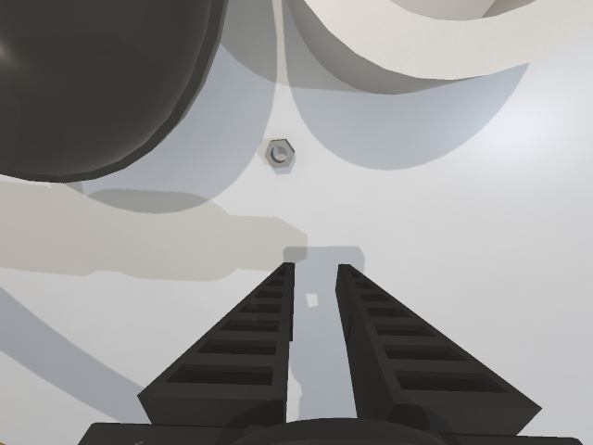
Input: How far into the scene is the nut at (271,157), counting from the camera?
Output: Seen from the camera, the nut at (271,157) lies at a depth of 0.113 metres.
Input: The surface at (435,197) or the surface at (460,84): which one is nearer the camera?
Output: Of the two, the surface at (435,197) and the surface at (460,84), the one nearest the camera is the surface at (460,84).
Input: Tell me the depth offset from the surface at (137,72) to the surface at (317,392).
Output: From the camera, the surface at (317,392) is more distant than the surface at (137,72) by 0.103 metres.
Input: How much is the distance from the surface at (56,109) to the nut at (271,157)?
Output: The surface at (56,109) and the nut at (271,157) are 0.100 metres apart.
